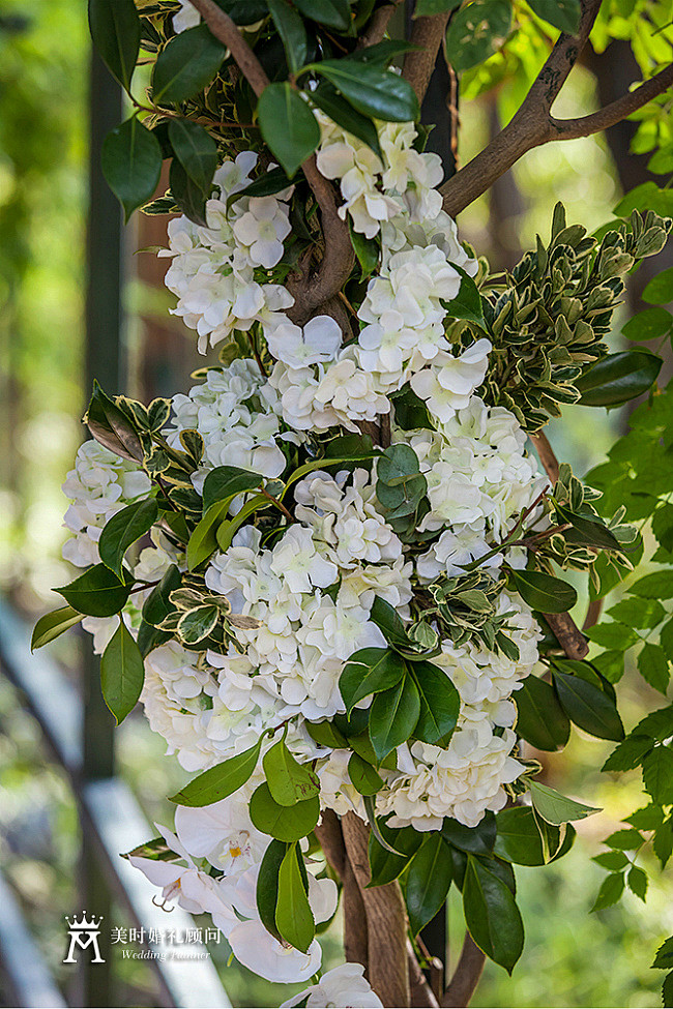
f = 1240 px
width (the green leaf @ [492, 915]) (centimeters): 4.5
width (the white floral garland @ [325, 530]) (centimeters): 34.7
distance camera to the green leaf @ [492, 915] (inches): 42.1
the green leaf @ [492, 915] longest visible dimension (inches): 4.3
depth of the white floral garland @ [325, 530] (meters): 0.944
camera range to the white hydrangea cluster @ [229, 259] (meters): 0.941
